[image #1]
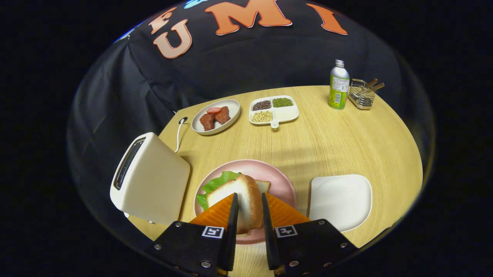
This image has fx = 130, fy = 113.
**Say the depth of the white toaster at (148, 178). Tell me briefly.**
Its depth is about 16.9cm.

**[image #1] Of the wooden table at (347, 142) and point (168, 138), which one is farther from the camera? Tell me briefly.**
Point (168, 138).

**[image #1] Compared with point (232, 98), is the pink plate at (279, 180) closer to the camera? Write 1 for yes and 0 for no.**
1

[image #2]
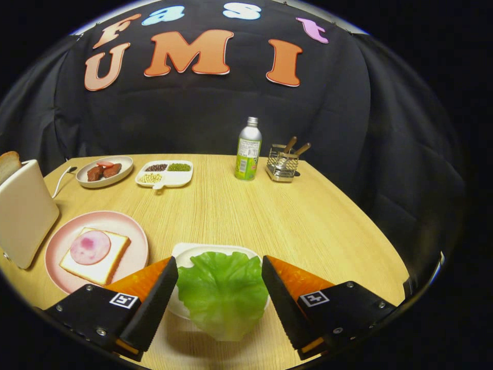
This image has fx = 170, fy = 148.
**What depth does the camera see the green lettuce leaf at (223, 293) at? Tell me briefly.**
Estimated at 16.1cm.

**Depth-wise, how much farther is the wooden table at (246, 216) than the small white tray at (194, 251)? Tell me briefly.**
About 10.8cm further away.

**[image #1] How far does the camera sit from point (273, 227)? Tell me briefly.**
Depth: 7.1cm.

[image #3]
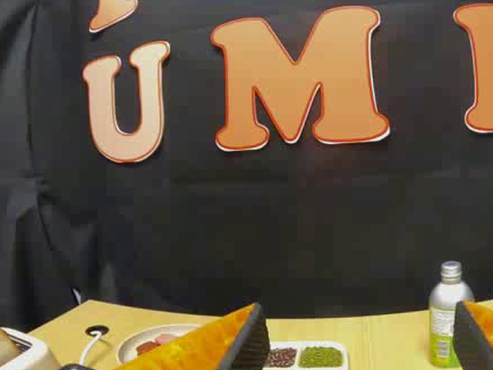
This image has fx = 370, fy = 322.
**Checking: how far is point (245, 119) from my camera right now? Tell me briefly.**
Looks like 76.7cm.

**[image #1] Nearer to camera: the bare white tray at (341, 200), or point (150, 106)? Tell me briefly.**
The bare white tray at (341, 200) is in front.

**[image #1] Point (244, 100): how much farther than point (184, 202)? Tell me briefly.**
About 26.8cm.

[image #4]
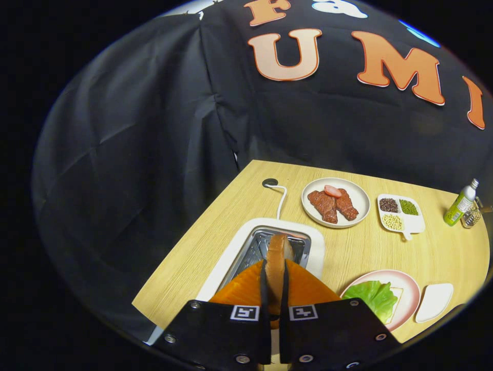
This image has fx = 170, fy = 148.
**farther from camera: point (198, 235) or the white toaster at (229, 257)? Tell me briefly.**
I think point (198, 235).

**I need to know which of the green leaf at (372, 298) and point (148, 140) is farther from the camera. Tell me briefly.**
I'd go with point (148, 140).

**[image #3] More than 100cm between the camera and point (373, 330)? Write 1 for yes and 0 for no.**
0

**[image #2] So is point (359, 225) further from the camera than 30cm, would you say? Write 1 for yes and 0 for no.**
1

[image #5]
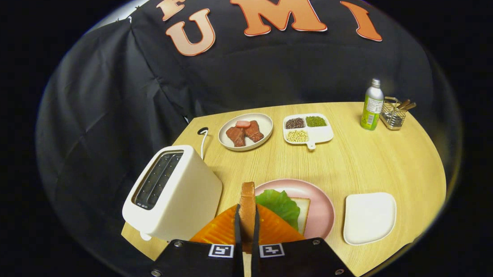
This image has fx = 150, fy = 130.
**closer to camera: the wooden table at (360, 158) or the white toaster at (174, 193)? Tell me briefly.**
The white toaster.

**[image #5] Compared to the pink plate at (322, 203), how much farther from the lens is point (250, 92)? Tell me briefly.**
51.0cm.

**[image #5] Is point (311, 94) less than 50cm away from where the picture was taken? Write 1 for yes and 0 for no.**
0

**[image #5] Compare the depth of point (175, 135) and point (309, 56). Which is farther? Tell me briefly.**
Point (175, 135), by depth.

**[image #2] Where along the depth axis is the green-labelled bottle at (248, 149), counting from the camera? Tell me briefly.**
Depth: 43.1cm.

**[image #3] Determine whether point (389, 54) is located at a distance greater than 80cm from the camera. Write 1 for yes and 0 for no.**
0

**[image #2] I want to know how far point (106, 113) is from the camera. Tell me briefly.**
It's about 53.2cm away.

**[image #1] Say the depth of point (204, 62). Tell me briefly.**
About 53.2cm.

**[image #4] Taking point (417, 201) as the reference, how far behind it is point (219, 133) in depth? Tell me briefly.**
Roughly 47.7cm farther from the camera.

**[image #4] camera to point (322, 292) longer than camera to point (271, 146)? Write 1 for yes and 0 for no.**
0

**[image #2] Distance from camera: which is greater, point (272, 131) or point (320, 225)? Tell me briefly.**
Point (272, 131) sits farther back.

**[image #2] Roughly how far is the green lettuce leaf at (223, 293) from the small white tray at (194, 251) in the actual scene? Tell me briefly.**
It's about 8.9cm.

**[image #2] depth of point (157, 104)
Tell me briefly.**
56.8cm from the camera.

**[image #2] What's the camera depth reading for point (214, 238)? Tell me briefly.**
26.2cm.

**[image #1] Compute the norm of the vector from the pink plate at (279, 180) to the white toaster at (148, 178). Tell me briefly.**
25.1cm

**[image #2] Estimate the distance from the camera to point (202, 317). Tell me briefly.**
Roughly 12.4cm from the viewpoint.

